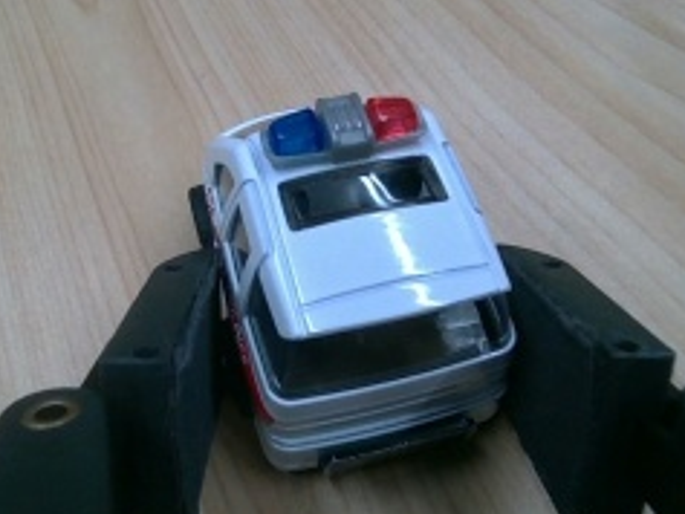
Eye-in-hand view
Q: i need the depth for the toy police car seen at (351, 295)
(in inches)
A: About 3 inches from the camera.
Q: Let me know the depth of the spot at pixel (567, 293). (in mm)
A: It's 80 millimeters away.
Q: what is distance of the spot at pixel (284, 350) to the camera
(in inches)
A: Approximately 3 inches.
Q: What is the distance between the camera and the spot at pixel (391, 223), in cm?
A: Its depth is about 8 centimeters.
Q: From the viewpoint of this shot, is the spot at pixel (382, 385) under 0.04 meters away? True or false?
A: False
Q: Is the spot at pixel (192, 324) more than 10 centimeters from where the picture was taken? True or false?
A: False
